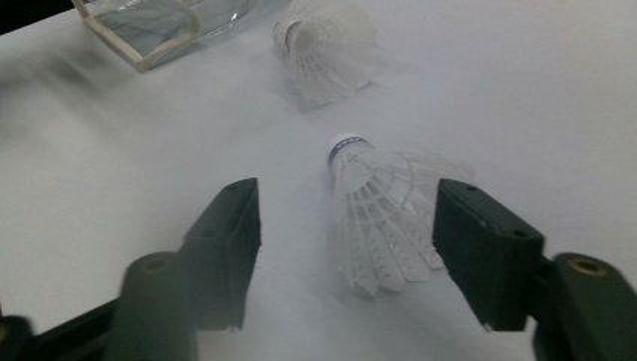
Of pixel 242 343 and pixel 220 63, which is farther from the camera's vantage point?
pixel 220 63

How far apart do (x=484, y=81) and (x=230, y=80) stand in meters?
0.192

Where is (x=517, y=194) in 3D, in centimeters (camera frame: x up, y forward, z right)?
(-0.7, 15.8, 9.7)

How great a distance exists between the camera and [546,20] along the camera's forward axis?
25.7cm

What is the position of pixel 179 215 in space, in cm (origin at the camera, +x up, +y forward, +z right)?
(-2.0, 18.3, -7.8)

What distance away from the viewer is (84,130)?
255 mm

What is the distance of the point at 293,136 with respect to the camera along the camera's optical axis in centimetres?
21.1

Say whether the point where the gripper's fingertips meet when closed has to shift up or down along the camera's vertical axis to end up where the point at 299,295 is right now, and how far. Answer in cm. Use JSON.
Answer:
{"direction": "down", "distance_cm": 4.4}

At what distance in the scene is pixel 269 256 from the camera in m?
0.158

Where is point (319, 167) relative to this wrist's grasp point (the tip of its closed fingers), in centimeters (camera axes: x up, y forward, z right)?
(1.4, 7.7, -0.8)

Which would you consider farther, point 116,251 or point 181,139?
point 181,139

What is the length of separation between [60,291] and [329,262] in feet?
0.453

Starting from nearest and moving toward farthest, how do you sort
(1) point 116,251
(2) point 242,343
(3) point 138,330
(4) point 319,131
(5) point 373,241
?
(3) point 138,330
(2) point 242,343
(5) point 373,241
(1) point 116,251
(4) point 319,131

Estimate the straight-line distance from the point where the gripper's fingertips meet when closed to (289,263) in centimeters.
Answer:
5.7

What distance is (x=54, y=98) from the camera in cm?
29.5

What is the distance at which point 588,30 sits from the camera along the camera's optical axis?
0.240 m

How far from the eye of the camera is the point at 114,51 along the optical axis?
33.8 cm

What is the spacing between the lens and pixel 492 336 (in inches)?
4.77

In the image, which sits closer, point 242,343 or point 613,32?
point 242,343

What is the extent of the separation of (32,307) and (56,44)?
1.146 feet

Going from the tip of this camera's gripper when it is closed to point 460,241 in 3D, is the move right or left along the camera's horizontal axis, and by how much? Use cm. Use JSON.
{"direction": "right", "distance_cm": 2.9}

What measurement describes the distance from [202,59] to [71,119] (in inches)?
4.69

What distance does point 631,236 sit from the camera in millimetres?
137

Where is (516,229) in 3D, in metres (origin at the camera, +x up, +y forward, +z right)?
(-0.011, 0.070, 0.043)

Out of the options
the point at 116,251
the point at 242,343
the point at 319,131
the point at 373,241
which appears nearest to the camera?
the point at 242,343

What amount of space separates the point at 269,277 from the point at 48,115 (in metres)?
0.266

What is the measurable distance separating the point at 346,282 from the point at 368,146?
76mm
